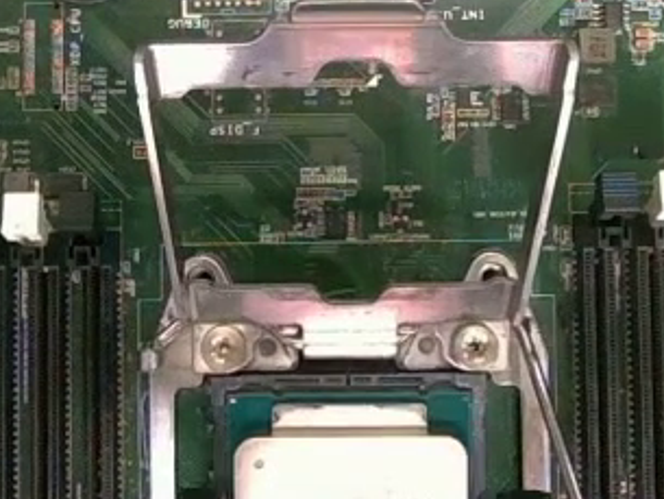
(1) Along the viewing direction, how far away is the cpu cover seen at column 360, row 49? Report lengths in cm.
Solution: 16.6
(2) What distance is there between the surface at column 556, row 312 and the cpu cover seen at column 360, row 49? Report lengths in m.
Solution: 0.063
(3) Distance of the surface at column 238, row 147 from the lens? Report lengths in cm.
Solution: 16.7
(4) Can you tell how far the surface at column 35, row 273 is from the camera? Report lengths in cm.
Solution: 16.1
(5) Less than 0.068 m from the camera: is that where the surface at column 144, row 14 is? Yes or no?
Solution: No
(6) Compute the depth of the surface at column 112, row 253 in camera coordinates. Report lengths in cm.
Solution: 16.6
